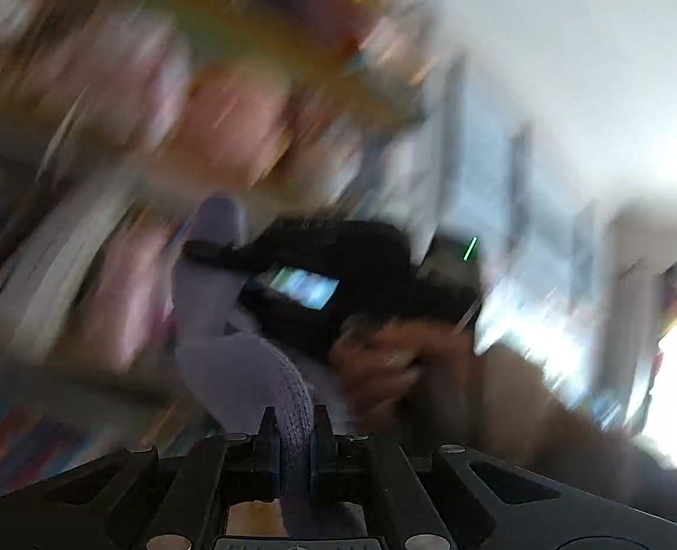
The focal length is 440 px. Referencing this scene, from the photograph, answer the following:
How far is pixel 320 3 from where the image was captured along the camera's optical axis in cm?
70.8

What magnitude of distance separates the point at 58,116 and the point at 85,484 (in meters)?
0.54

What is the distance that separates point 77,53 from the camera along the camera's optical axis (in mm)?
454

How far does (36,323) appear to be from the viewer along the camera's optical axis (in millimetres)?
411

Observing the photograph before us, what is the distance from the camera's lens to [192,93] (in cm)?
56.6

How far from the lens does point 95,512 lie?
0.06m

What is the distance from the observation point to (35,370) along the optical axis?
494 millimetres

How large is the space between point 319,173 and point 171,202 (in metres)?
0.26

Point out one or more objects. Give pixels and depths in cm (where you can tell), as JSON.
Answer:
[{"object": "lavender garment", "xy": [239, 352]}, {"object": "motion-blurred bookshelf", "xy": [74, 151], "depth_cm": 46.7}]

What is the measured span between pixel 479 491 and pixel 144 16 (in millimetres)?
661

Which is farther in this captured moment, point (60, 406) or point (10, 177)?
point (60, 406)

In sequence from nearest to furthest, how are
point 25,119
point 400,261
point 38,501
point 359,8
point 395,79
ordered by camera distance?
point 38,501 → point 400,261 → point 25,119 → point 359,8 → point 395,79

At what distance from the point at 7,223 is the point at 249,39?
1.478 feet

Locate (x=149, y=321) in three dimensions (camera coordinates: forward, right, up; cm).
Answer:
(55.0, -25.3, -6.0)

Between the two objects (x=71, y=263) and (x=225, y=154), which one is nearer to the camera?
(x=71, y=263)

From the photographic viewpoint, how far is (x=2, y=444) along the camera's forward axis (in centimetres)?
43.9

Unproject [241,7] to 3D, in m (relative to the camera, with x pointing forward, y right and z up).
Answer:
(0.600, -0.143, 0.431)

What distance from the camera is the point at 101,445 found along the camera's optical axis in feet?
1.79
